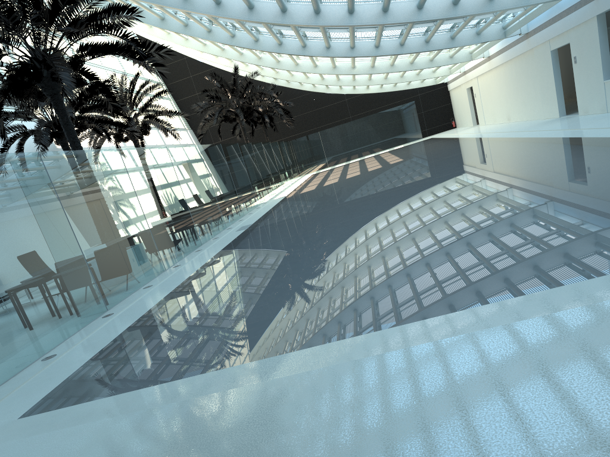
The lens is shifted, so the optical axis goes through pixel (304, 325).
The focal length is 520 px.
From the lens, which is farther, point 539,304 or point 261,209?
point 261,209

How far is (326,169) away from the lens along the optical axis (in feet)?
125

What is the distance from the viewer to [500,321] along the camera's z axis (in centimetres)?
366

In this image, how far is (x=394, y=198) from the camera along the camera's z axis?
11.7m

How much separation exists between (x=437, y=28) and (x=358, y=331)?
1705 centimetres

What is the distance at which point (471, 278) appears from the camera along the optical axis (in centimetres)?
481

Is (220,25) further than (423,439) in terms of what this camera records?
Yes

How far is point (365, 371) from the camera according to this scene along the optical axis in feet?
11.5

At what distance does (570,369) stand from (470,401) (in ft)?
1.84

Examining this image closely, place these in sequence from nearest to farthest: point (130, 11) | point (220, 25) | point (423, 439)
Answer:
point (423, 439) → point (130, 11) → point (220, 25)

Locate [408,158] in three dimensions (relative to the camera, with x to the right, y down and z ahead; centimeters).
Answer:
(457, -736, 2295)

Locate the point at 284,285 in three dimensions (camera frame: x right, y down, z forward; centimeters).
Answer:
(-27, -51, 678)

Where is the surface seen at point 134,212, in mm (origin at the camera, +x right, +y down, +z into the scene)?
(-3469, -2306, 10594)

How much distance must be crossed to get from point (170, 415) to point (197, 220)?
439 inches

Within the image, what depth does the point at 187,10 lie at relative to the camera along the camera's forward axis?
49.3 ft

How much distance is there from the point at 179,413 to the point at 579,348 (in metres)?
2.64

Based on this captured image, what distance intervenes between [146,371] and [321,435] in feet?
9.11

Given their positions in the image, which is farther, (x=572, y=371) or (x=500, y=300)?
(x=500, y=300)

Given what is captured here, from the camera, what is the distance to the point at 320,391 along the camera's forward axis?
3409 mm

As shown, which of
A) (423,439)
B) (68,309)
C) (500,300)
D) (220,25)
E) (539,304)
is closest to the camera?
(423,439)

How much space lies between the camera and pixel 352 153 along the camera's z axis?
38194mm

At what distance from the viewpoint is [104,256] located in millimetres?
9028

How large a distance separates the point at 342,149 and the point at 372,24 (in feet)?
78.3
